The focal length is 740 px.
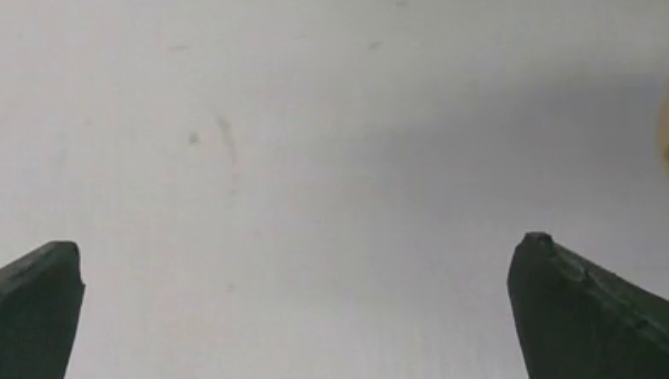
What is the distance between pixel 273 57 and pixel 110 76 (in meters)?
0.083

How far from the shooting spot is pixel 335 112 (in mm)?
262

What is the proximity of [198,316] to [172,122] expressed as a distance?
8.2 centimetres

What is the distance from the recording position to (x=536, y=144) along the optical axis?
0.756ft

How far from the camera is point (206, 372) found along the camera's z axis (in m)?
0.311

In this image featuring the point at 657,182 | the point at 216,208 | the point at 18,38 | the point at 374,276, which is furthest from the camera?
the point at 18,38

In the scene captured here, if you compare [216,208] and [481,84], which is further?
[216,208]

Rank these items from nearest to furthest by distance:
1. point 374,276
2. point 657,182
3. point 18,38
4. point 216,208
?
point 657,182 → point 374,276 → point 216,208 → point 18,38

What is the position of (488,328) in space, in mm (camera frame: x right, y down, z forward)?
(50, 46, 249)

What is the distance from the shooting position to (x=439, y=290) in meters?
0.255

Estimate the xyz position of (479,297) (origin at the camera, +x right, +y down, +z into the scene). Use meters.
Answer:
(0.047, 0.036, 0.249)

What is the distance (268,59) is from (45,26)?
12.0 cm

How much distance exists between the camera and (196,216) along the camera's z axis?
29.9 centimetres

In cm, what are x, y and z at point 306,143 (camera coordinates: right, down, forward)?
(-1.2, -1.7, 26.9)

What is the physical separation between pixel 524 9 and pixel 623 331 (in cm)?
14.7

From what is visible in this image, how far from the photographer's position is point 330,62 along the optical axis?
25.9 cm

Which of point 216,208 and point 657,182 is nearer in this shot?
point 657,182

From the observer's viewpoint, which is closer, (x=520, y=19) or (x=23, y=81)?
(x=520, y=19)

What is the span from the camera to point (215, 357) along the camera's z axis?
0.307m

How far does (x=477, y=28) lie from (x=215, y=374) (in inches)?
6.98

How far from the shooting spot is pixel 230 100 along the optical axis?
0.282 m

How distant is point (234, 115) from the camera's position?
282 mm

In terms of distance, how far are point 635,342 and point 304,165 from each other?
184mm
